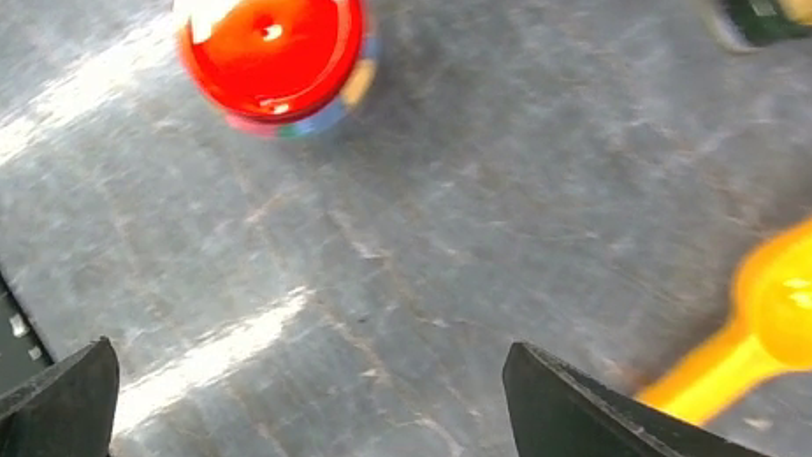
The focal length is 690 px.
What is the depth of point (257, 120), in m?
0.23
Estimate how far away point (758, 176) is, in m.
0.34
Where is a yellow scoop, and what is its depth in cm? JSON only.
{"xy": [809, 289], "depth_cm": 30.6}
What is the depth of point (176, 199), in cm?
36.5
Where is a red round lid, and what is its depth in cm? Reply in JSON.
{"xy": [266, 0], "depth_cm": 22.2}
